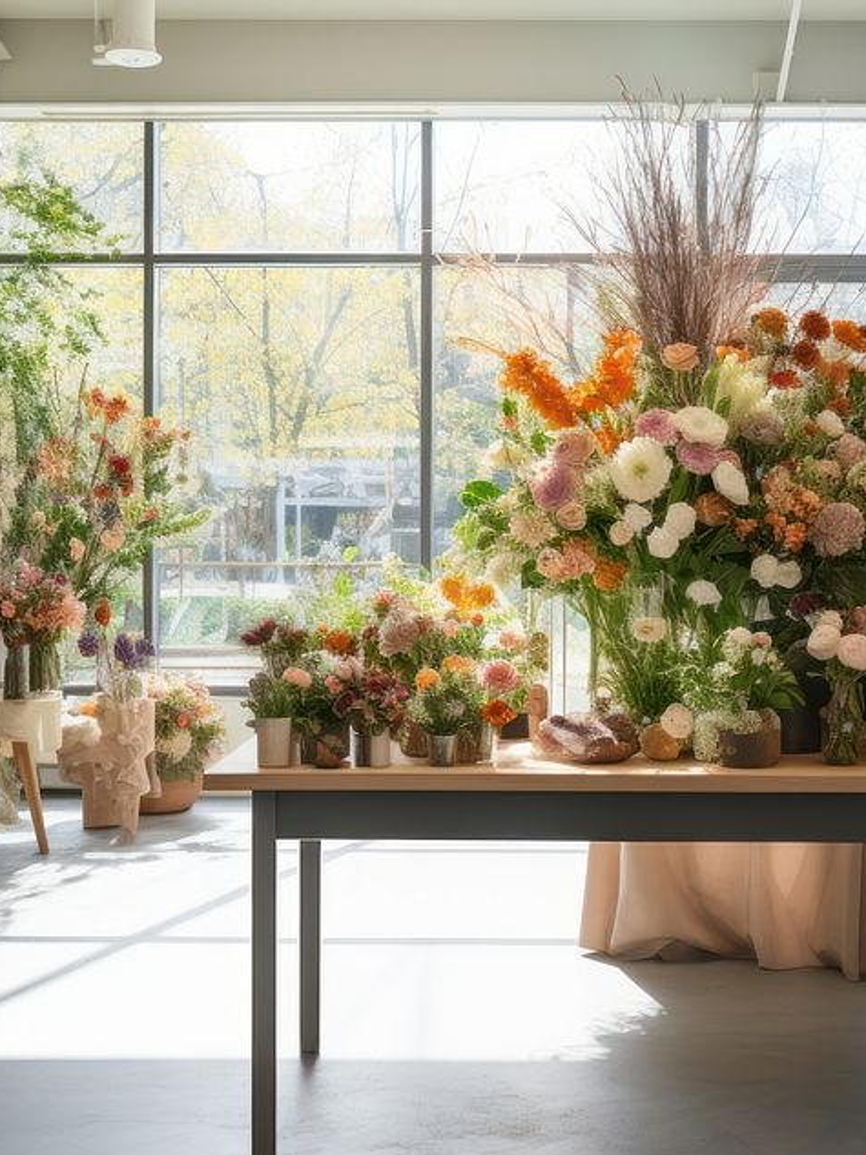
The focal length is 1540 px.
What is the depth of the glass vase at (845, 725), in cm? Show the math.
Endpoints: (844, 674), (841, 766)
True size ≈ 19.5 cm
Size in pixels = √((844 - 841)² + (766 - 674)²) = 92 px
Depth = focal length × true size / size in pixels = 1540 × 19.5 / 92 = 326.4 cm
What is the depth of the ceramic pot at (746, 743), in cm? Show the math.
Endpoints: (717, 740), (781, 740)
True size ≈ 13.2 cm
Size in pixels = 781 - 717 = 64 px
Depth = focal length × true size / size in pixels = 1540 × 13.2 / 64 = 317.6 cm
